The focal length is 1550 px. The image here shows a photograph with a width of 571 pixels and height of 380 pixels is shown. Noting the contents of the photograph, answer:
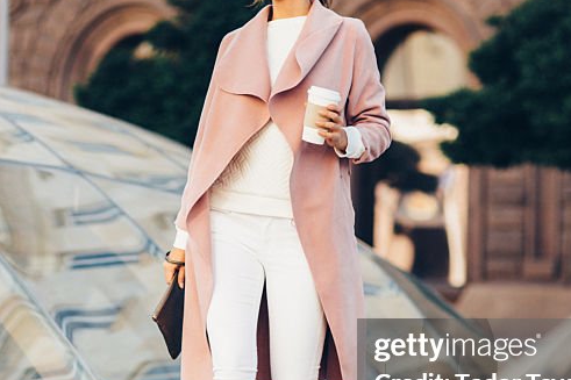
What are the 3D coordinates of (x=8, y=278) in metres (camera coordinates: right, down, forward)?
(-1.12, 0.36, 6.22)

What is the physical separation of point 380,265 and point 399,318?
0.62 metres

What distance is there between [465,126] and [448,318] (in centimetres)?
944

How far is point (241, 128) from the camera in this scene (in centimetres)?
428

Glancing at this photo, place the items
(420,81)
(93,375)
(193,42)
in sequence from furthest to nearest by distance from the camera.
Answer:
(420,81)
(193,42)
(93,375)

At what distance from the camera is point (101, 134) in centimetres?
877

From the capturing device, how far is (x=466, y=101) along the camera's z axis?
18747mm

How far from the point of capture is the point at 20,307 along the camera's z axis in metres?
6.11

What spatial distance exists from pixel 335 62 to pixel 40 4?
2202cm

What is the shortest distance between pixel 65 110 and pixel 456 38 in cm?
1478

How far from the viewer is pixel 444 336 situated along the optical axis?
9.14 meters

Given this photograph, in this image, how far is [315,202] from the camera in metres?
4.25

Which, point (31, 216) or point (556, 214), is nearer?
point (31, 216)

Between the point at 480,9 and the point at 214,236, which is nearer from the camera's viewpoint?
the point at 214,236

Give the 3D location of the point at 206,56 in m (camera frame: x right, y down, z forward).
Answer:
(-1.03, -1.73, 20.11)

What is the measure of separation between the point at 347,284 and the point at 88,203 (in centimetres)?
323

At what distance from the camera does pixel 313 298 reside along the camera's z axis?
4.25 metres

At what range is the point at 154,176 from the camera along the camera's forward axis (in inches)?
325

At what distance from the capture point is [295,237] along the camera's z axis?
4.26m

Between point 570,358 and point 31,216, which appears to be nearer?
point 570,358

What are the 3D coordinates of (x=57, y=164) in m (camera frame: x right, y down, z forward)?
(-1.11, -0.12, 7.52)

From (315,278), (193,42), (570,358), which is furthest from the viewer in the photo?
(193,42)

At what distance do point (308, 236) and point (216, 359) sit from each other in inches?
16.6
